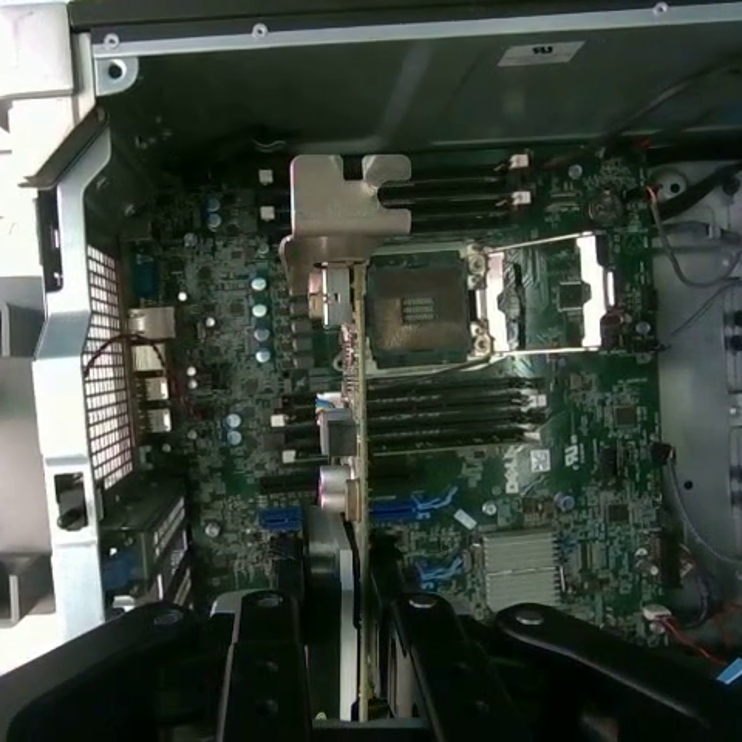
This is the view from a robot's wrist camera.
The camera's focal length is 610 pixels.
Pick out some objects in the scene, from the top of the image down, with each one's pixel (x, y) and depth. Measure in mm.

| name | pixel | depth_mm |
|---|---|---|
| blue plastic object | [146, 272] | 344 |
| green motherboard | [530, 473] | 361 |
| blue plastic object | [390, 510] | 356 |
| blue plastic object | [283, 520] | 353 |
| blue plastic object | [119, 569] | 237 |
| blue plastic object | [427, 577] | 350 |

